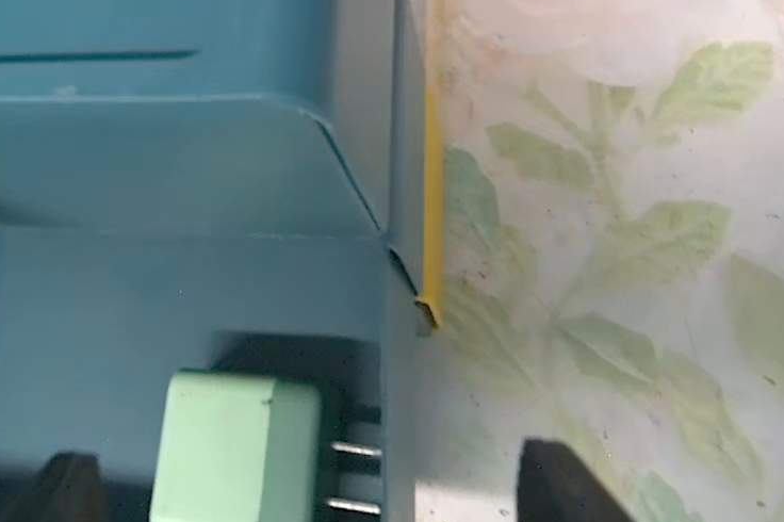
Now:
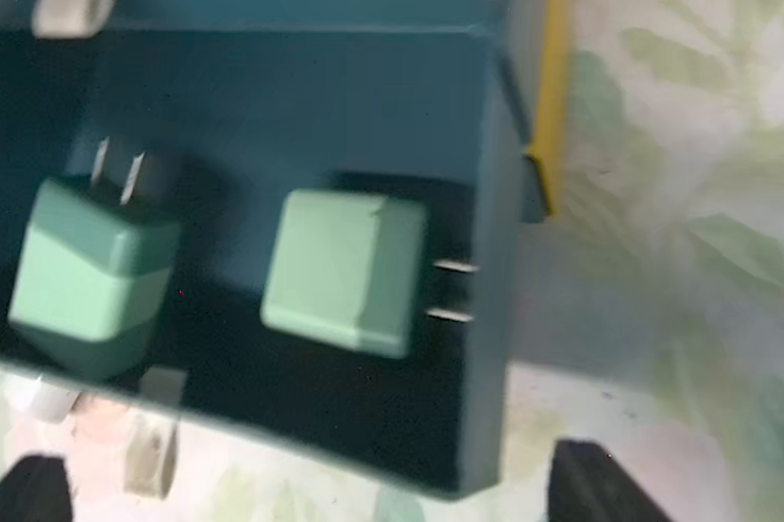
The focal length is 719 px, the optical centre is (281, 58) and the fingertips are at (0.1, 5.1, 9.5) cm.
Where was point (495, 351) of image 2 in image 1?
[403, 509]
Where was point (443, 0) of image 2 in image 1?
[334, 222]
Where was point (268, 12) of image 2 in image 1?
[137, 226]
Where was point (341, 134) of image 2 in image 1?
[222, 291]
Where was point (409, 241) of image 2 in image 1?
[304, 429]
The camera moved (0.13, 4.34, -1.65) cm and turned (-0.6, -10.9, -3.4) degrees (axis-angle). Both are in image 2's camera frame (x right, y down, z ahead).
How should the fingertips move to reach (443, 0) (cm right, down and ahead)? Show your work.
Same point in image 1: (334, 222)
Lens distortion: small
Without the rotation = (334, 222) rotated by (0.6, 10.9, 3.4) degrees = (465, 226)
Disparity in y = 226 - 0 = 226 px
Pixels from centre = 226 - 58 = 168 px
Depth = (focal length · move down - pixels from centre · move ahead) / disparity = (719 · 4.34 - 168 · (-1.65)) / 226 = (3120.46 - (-277.2)) / 226 = 3397.66 / 226 = 15.0 cm
Right of the camera = (x - centre x) · depth / focal length = (443 - 281) · 15.0 / 719 = 3.4 cm
Down from the camera = (y - centre y) · depth / focal length = (0 - 58) · 15.0 / 719 = -1.2 cm
From the fingertips = (right, down, depth) - fingertips = (3.4, -1.2, 15.0) - (0.1, 5.1, 9.5) = (3.3, -6.3, 5.5) cm
Would the fingertips close on that exact spot? no
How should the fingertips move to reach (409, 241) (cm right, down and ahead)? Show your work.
Same point in image 1: (304, 429)
Lens distortion: small
Without the rotation = (304, 429) rotated by (0.6, 10.9, 3.4) degrees = (420, 432)
Disparity in y = 432 - 241 = 191 px
Pixels from centre = 432 - 58 = 374 px
Depth = (focal length · move down - pixels from centre · move ahead) / disparity = (719 · 4.34 - 374 · (-1.65)) / 191 = (3120.46 - (-617.1)) / 191 = 3737.56 / 191 = 19.6 cm
Right of the camera ≈ 3.5 cm
Down from the camera ≈ 4.6 cm
From the fingertips = (right, down, depth) - fingertips = (3.5, 4.6, 19.6) - (0.1, 5.1, 9.5) = (3.4, -0.5, 10.1) cm
Would the fingertips close on that exact spot? no
